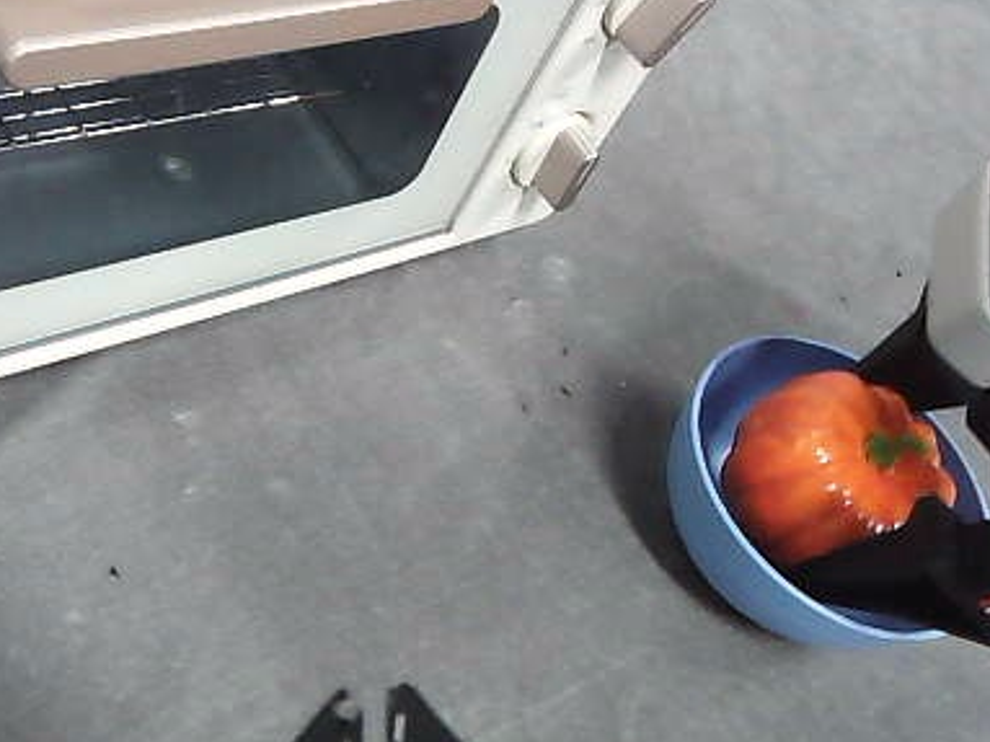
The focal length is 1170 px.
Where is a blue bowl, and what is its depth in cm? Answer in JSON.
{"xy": [756, 365], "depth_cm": 49.1}
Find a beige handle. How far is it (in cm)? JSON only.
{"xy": [153, 16], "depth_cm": 25.8}
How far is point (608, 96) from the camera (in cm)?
45.7
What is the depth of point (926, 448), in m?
0.44
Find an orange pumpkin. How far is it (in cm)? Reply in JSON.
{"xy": [831, 466], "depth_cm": 43.2}
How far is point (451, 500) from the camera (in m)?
0.46
